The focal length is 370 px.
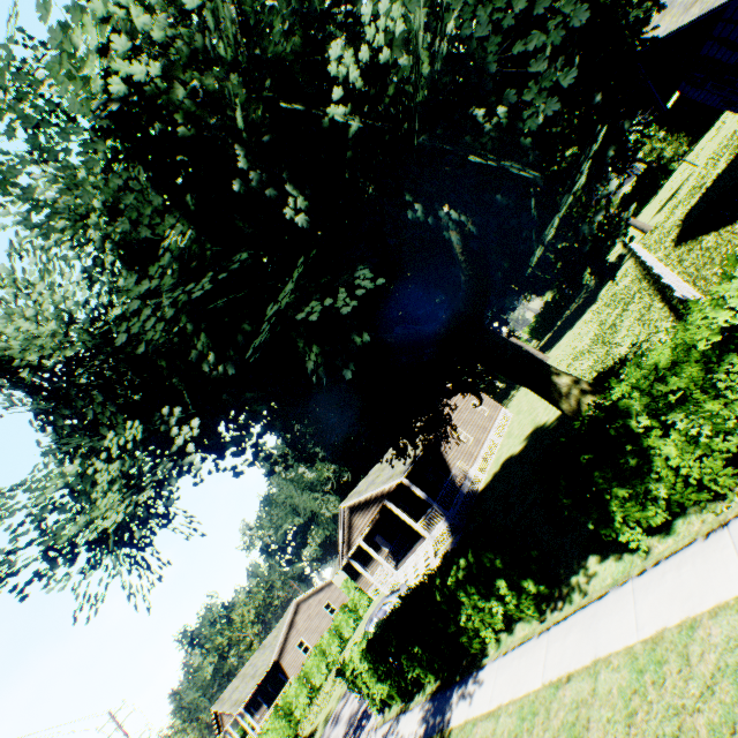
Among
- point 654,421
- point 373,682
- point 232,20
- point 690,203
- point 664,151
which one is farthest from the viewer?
point 664,151

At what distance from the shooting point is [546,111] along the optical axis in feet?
11.3

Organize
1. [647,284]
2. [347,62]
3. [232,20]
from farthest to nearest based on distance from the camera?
1. [647,284]
2. [232,20]
3. [347,62]

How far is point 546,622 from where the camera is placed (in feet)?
25.1

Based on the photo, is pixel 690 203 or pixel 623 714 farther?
pixel 690 203

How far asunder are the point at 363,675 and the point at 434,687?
2.85m

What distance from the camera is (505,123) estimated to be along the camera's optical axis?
405 centimetres

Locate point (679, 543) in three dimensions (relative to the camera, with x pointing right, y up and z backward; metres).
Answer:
(4.87, -2.74, -5.79)

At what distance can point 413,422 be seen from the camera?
977 cm

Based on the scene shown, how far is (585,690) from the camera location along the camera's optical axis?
5594mm

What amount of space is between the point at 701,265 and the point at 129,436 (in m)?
18.1

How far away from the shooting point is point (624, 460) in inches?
247

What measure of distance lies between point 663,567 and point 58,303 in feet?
31.7

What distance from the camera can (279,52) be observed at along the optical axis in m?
3.30

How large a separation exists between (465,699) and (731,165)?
27.5 metres

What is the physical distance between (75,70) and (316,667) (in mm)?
39162

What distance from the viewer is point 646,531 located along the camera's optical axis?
687 centimetres

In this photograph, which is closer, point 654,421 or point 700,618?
point 700,618

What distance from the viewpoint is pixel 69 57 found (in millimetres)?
3668

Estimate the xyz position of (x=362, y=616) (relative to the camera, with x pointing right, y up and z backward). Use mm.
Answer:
(-623, -24278, -36219)

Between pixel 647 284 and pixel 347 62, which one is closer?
pixel 347 62

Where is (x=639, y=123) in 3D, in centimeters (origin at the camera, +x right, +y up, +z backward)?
(487, 441, -664)

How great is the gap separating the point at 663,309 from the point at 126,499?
58.5ft
